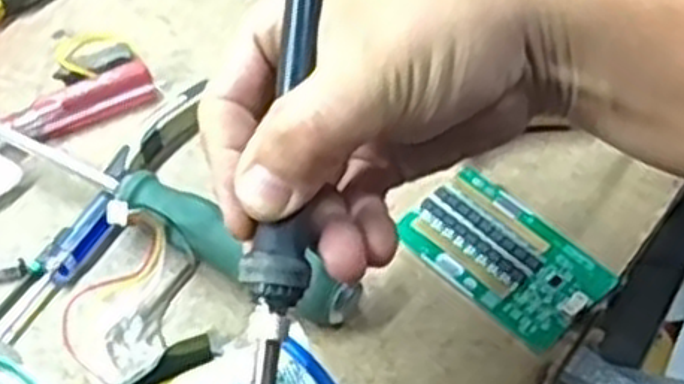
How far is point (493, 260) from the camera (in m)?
0.45
